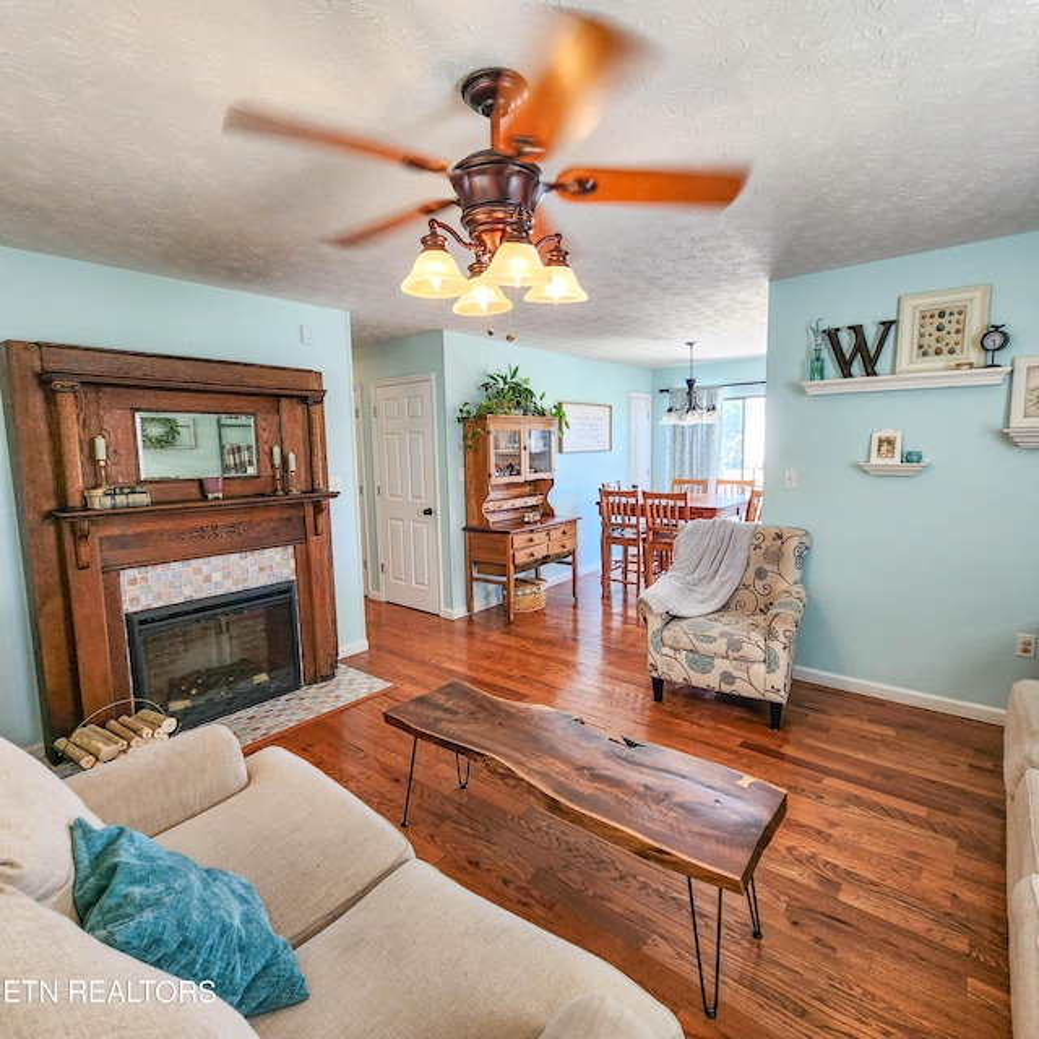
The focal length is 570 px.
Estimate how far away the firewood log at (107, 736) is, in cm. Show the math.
Edge pixels: (86, 726), (128, 748)
Real size ~ 21.4 cm
Apparent size = sqrt((128 - 86)**2 + (748 - 726)**2) = 47 px
Distance from the camera = focal length * real size / apparent size = 570 * 21.4 / 47 = 259.5 cm
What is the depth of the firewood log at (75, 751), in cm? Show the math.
Edge pixels: (55, 740), (93, 767)
Real size ~ 20.5 cm
Apparent size = sqrt((93 - 55)**2 + (767 - 740)**2) = 47 px
Distance from the camera = focal length * real size / apparent size = 570 * 20.5 / 47 = 248.6 cm
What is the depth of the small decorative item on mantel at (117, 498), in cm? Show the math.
Edge pixels: (85, 499), (150, 495)
Real size ~ 31.3 cm
Apparent size = sqrt((150 - 85)**2 + (499 - 495)**2) = 65 px
Distance from the camera = focal length * real size / apparent size = 570 * 31.3 / 65 = 274.5 cm
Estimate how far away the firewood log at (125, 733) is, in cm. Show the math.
Edge pixels: (111, 718), (143, 742)
Real size ~ 18.1 cm
Apparent size = sqrt((143 - 111)**2 + (742 - 718)**2) = 40 px
Distance from the camera = focal length * real size / apparent size = 570 * 18.1 / 40 = 257.9 cm
